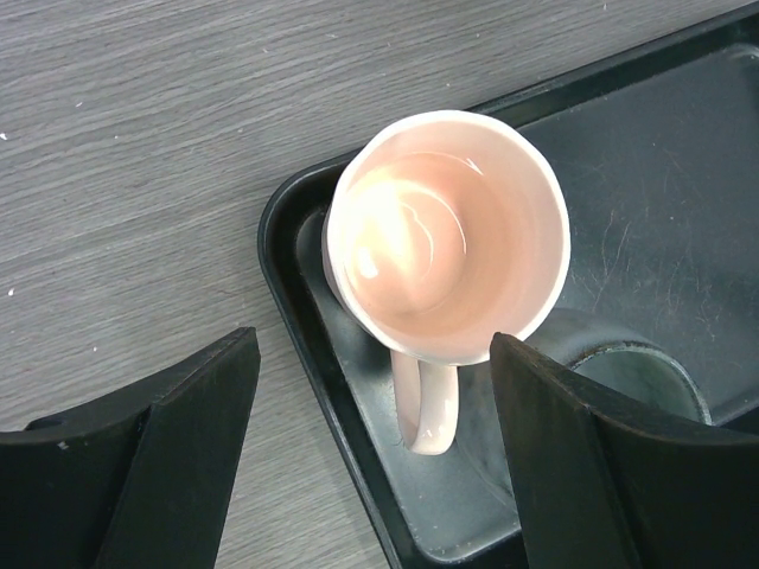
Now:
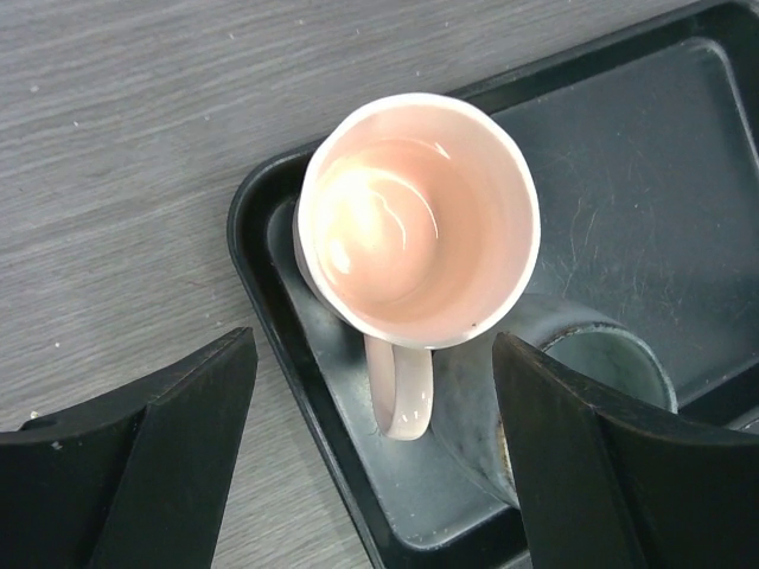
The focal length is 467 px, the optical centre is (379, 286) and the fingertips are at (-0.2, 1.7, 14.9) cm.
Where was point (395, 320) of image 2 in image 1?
[420, 333]
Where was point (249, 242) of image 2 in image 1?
[279, 252]
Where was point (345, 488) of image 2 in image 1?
[368, 498]
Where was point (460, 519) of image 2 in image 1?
[484, 534]
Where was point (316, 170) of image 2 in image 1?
[346, 182]
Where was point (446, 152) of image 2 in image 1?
[475, 166]
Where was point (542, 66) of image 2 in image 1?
[576, 77]
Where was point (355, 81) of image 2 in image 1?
[385, 93]
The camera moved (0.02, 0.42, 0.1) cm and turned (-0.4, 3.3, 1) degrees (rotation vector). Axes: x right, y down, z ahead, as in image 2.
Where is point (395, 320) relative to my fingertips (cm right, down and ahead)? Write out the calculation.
Same point in image 1: (420, 333)
Lens distortion: small
Corrected for the turn = (420, 333) rotated by (0.4, -3.3, -1) degrees = (394, 329)
Disparity in y = 329 - 320 = 9 px, too small to triangulate
Estimated depth ~ 19.2 cm
Right of the camera = (x - centre x) * depth / focal length = (395 - 379) * 19.2 / 467 = 0.7 cm
Down from the camera = (y - centre y) * depth / focal length = (320 - 286) * 19.2 / 467 = 1.4 cm
Offset = (right, down, depth) - fingertips = (0.7, 1.4, 19.2) - (-0.2, 1.7, 14.9) = (0.9, -0.3, 4.3) cm
Between the fingers? no
